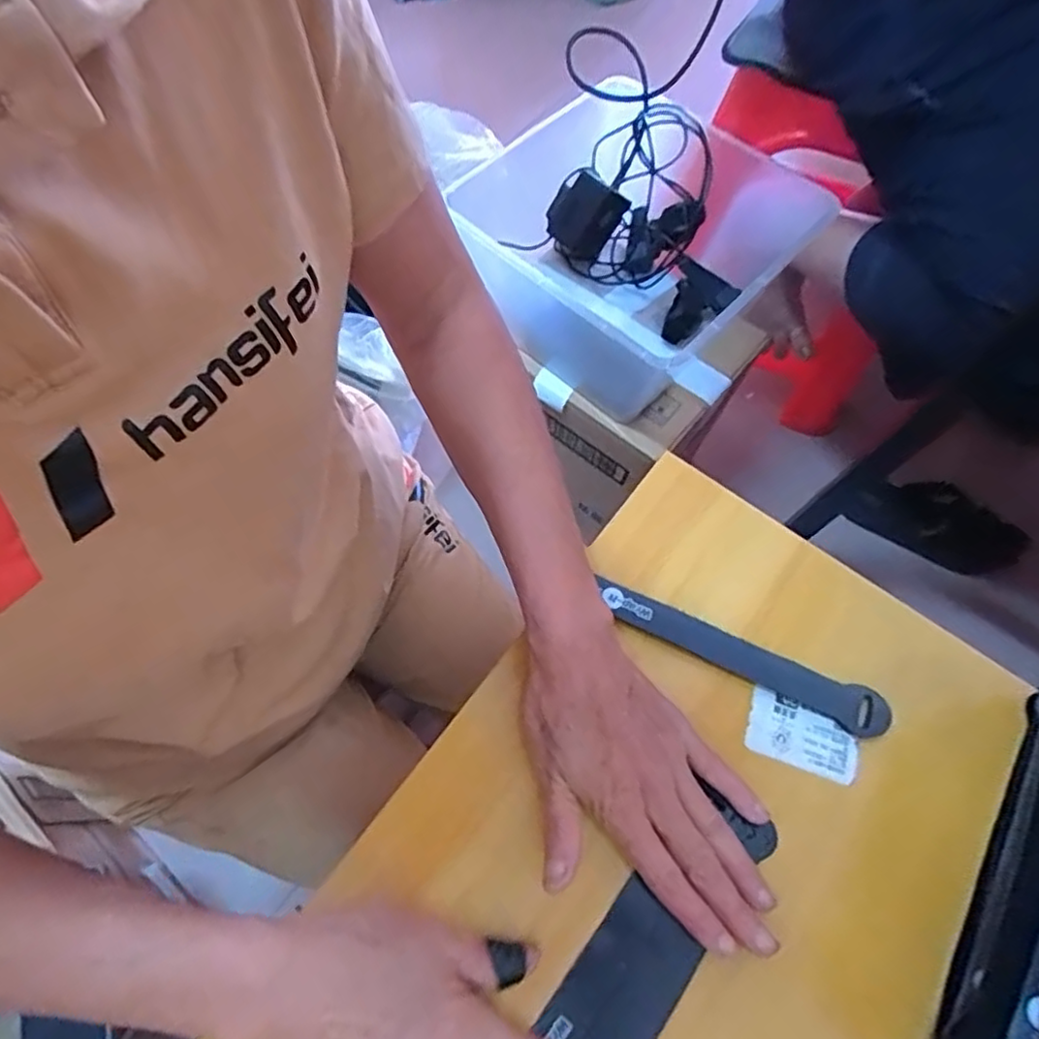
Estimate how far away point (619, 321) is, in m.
0.642
